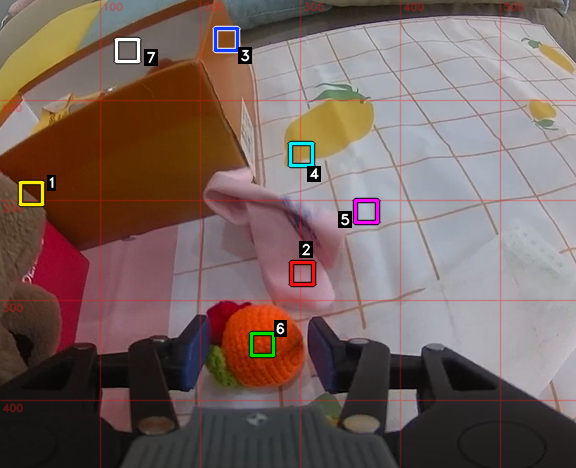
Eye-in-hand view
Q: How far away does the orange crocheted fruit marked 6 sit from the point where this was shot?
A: It's 13.6 centimetres away.
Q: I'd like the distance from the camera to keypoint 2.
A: 18.1 centimetres from the camera.
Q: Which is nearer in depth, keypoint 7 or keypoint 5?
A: Keypoint 5 is the nearer one.
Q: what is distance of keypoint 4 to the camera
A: Depth: 26.8 centimetres.
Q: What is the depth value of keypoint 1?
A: Somewhere near 20.2 centimetres.
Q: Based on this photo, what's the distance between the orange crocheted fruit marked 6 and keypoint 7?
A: Just about 35.5 centimetres.
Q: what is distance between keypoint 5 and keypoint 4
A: roughly 7.9 centimetres
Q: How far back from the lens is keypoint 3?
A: I'd estimate 25.9 centimetres.
